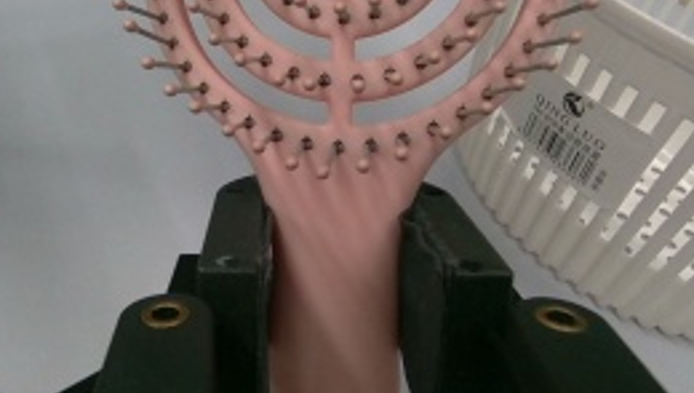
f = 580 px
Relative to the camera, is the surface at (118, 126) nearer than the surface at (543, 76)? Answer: No.
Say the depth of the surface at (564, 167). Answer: 19.2 cm.
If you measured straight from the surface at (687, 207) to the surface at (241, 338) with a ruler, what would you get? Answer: 14.6 cm.
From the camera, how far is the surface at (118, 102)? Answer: 25.6 cm.
